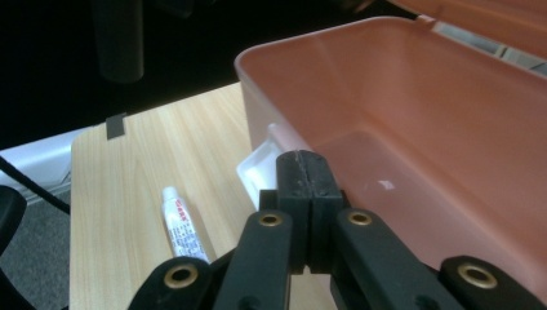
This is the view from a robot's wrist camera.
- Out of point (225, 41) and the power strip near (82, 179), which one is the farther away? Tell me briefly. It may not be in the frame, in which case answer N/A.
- N/A
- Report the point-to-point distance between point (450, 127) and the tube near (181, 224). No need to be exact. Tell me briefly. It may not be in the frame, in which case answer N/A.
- Straight line: 24 centimetres.
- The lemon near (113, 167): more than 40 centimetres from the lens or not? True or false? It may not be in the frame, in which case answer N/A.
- N/A
